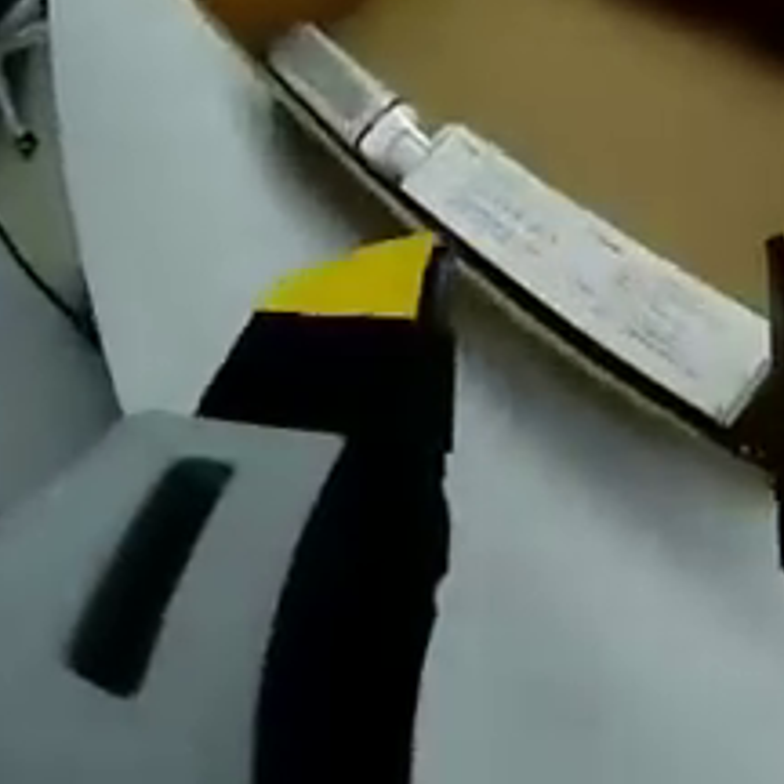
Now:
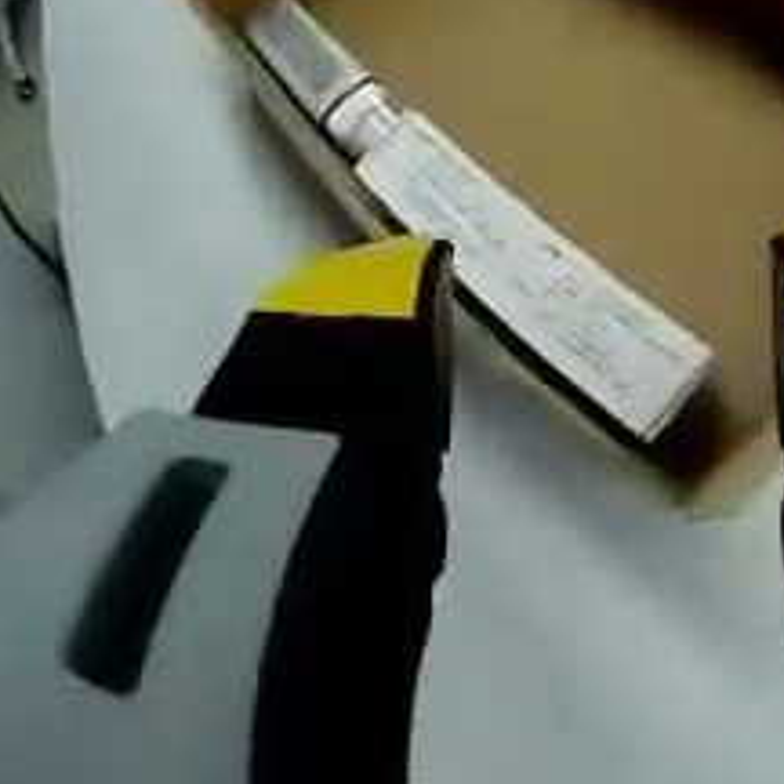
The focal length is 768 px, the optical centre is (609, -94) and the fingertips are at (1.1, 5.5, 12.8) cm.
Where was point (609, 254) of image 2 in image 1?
[668, 246]
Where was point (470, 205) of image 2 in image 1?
[521, 209]
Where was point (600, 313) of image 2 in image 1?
[665, 304]
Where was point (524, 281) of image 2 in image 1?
[584, 278]
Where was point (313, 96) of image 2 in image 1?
[344, 122]
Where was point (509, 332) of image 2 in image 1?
[570, 327]
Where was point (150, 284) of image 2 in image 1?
[174, 315]
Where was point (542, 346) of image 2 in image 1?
[606, 338]
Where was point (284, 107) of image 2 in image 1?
[316, 131]
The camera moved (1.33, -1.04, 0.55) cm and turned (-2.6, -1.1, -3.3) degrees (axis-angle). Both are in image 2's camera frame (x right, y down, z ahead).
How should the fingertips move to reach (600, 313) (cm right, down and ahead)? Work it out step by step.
In image 1: (665, 304)
Lens distortion: large, but it mostly cancels out here
With the camera's turn undone = (665, 304) rotated by (2.6, 1.1, 3.3) degrees = (657, 264)
Parallax in x = 657 − 600 = 57 px
Pixels from centre = 657 − 609 = 48 px
Depth = (focal length × move right − pixels from centre × move ahead) ÷ parallax = (768 × 1.33 − 48 × 0.55) ÷ 57 = (1021.44 − 26.4) ÷ 57 = 995.04 ÷ 57 = 17.5 cm
Right of the camera ≈ -0.2 cm
Down from the camera ≈ 10.4 cm
From the fingertips = (right, down, depth) − fingertips = (-0.2, 10.4, 17.5) − (1.1, 5.5, 12.8) = (-1.3, 4.9, 4.7) cm
Would closing now pinch that exact spot? no
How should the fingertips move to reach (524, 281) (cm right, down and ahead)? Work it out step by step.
In image 1: (584, 278)
Lens distortion: too large to triangulate
Depth by eye ≈ 17.5 cm
Right of the camera ≈ -2.1 cm
Down from the camera ≈ 9.4 cm
From the fingertips = (right, down, depth) − fingertips = (-2.1, 9.4, 17.5) − (1.1, 5.5, 12.8) = (-3.2, 3.9, 4.7) cm
Would closing now pinch that exact spot? no
